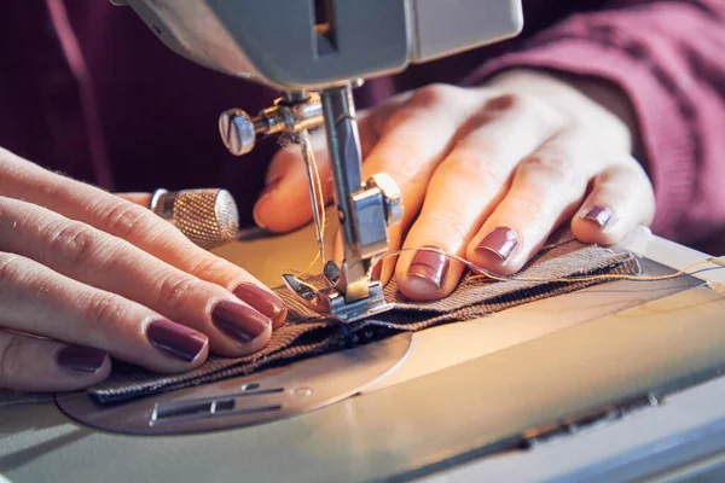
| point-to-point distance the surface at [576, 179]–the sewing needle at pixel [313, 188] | 4 in |
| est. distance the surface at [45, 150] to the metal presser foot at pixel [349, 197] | 8 in |
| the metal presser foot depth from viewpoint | 12 in |
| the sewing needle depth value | 13 in |
